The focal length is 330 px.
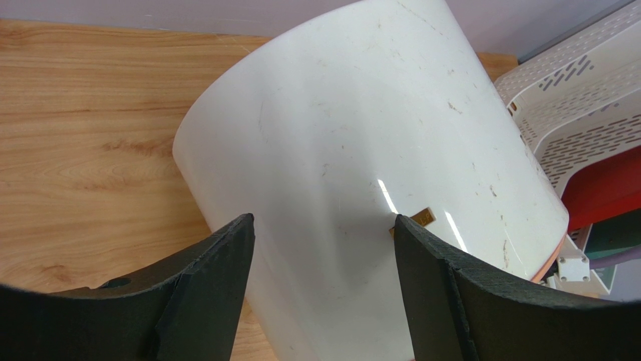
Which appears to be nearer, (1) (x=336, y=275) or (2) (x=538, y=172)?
(1) (x=336, y=275)

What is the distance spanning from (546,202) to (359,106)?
121 millimetres

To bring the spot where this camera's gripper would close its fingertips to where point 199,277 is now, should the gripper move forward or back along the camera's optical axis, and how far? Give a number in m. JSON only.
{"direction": "back", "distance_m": 0.064}

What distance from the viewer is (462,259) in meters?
0.093

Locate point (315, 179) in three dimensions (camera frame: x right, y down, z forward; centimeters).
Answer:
(-0.4, -0.2, 14.8)

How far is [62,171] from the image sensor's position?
291 mm

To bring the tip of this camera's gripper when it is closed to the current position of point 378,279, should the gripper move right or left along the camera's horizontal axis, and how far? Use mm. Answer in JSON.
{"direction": "right", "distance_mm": 25}

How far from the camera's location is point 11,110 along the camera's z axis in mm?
284

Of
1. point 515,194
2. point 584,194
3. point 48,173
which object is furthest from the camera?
point 584,194

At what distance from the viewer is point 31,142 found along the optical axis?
28.6 cm

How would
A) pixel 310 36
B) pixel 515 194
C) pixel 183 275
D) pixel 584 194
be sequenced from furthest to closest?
1. pixel 584 194
2. pixel 515 194
3. pixel 310 36
4. pixel 183 275

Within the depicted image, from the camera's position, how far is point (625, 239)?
0.457 meters

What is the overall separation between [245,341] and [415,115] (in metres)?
0.288

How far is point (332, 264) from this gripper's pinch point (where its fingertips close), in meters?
0.019

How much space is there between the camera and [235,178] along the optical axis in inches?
6.28

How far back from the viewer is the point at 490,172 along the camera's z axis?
6.41 inches

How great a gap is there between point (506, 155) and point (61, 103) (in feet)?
1.225

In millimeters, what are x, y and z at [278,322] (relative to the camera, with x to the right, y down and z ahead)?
(-25, 76, 177)

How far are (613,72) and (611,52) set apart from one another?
33mm

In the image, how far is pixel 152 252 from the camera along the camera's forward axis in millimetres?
309

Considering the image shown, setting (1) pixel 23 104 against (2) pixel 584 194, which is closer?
(1) pixel 23 104

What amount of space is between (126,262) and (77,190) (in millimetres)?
79

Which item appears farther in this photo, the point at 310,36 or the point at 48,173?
the point at 48,173

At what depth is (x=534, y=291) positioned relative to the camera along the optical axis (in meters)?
0.068

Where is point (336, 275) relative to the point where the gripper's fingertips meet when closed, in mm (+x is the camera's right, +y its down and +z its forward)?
(6, 24, 3)

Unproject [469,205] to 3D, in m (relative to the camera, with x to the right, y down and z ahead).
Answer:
(0.069, 0.011, 0.154)

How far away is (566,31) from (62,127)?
82.3 centimetres
